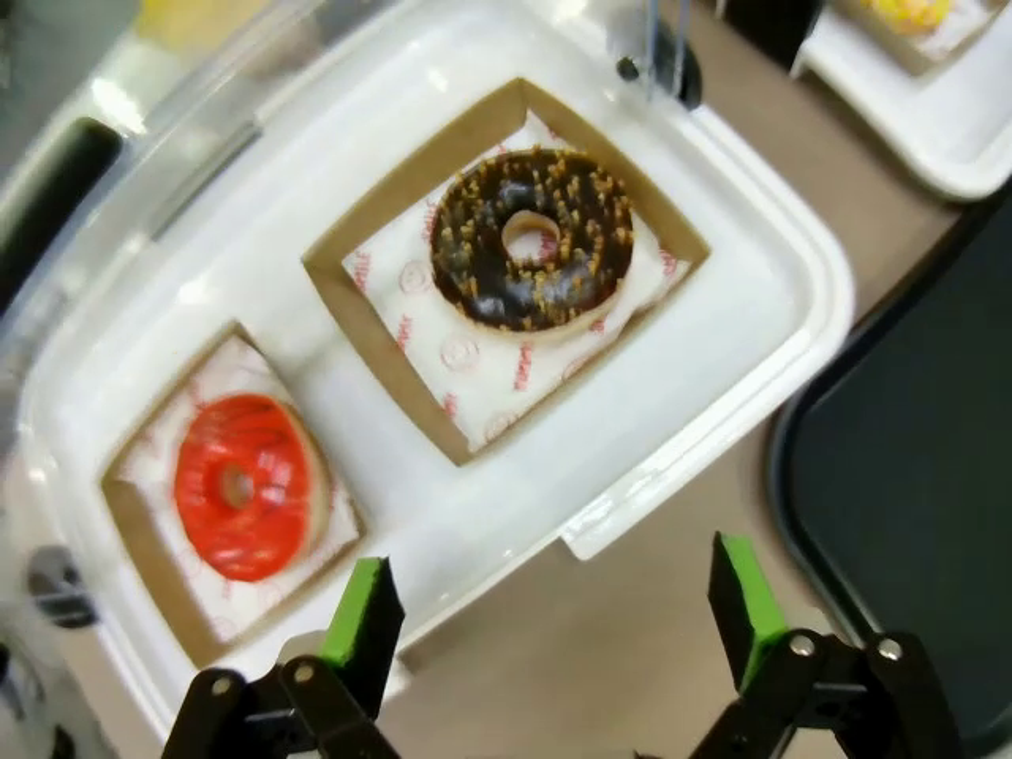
Operator: What would you say the width of the chocolate-glazed donut at 557,190 is? (in cm) Digits only.
Robot: 9.0
Operator: What depth would a depth sensor at the camera report for the square brown cardboard holder at 497,114? (in cm) Digits only.
Robot: 26.3
